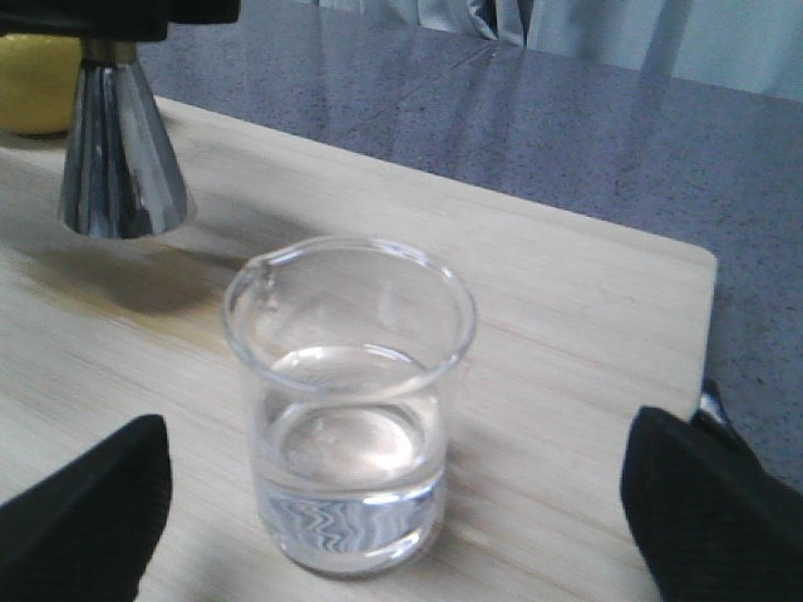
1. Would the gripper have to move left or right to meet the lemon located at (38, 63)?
With respect to the fingers, the lemon located at (38, 63) is located on the left.
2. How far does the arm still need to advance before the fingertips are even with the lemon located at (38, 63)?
Only counting the approach direction, the lemon located at (38, 63) is forward of the fingertip plane by 7.7 in.
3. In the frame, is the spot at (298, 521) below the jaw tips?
Yes.
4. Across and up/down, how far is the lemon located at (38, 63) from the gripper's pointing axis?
The sideways and vertical offset from the gripper's axis to the lemon located at (38, 63) is 6.3 in left and 2.7 in up.
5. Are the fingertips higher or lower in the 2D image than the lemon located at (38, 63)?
The fingertips are lower in the 2D image.
